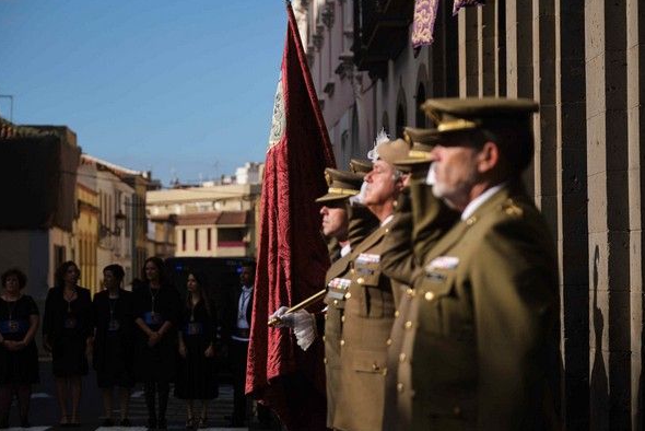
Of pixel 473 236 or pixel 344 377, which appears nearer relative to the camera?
pixel 473 236

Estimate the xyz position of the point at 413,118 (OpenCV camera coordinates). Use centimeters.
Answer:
(122, -130, 2343)

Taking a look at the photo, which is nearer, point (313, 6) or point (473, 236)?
point (473, 236)

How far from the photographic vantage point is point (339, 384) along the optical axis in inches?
340

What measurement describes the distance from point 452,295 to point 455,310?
0.16ft

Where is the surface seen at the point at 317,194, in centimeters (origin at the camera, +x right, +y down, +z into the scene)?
(-4, -16, 1324)

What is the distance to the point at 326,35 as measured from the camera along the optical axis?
44.2m

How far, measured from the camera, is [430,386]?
19.5 ft

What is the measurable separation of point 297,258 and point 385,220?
15.0 ft

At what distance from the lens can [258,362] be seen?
510 inches

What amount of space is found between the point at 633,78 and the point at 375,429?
2.99 metres

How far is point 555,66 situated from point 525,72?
891 millimetres

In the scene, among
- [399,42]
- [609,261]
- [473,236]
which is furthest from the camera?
[399,42]

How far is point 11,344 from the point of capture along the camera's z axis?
60.3ft

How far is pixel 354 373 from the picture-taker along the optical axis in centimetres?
839

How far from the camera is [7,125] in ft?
218

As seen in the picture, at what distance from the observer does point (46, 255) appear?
214ft

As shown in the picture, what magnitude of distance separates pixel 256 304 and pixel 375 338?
484cm

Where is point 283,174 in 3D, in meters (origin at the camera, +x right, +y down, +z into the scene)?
(-0.29, -0.31, 13.08)

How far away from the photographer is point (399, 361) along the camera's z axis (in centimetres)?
620

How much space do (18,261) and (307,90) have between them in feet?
172

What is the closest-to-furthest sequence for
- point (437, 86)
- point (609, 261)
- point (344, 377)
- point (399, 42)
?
1. point (344, 377)
2. point (609, 261)
3. point (437, 86)
4. point (399, 42)

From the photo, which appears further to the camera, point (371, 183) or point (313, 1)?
point (313, 1)
